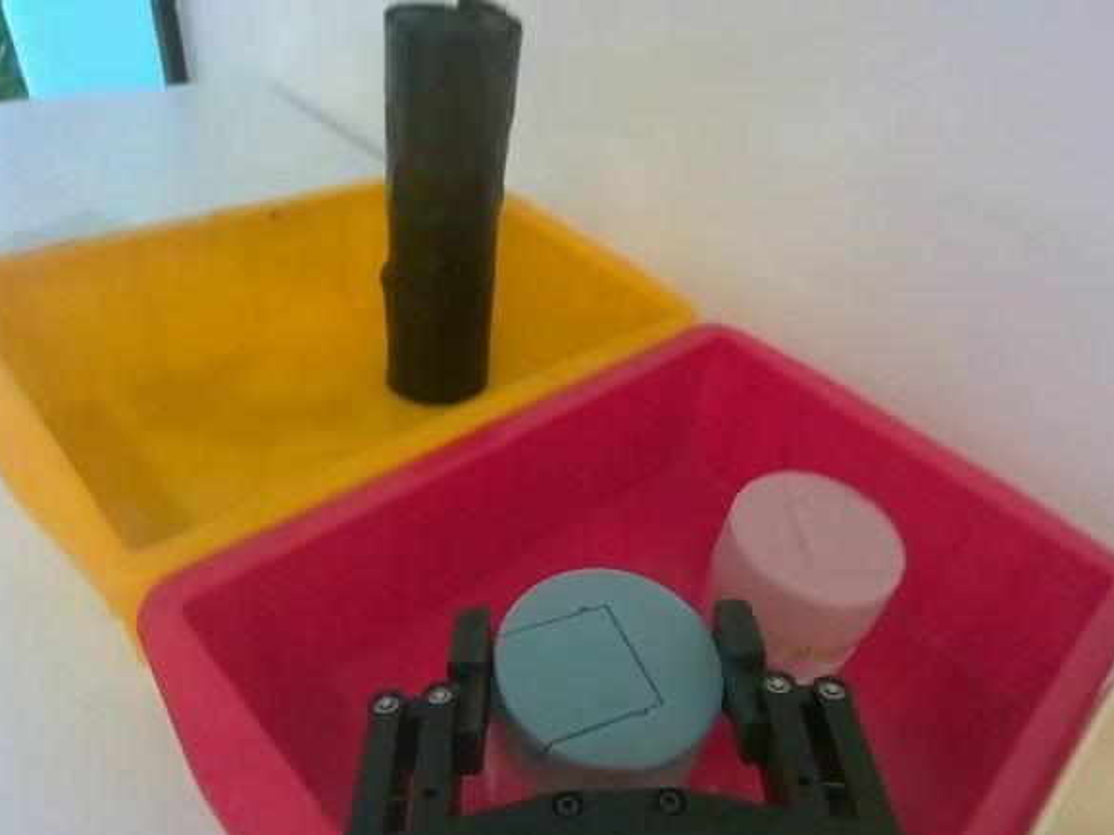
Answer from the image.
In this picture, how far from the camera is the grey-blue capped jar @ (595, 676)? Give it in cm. 15.6 cm.
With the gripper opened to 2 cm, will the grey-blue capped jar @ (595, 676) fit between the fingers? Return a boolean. False
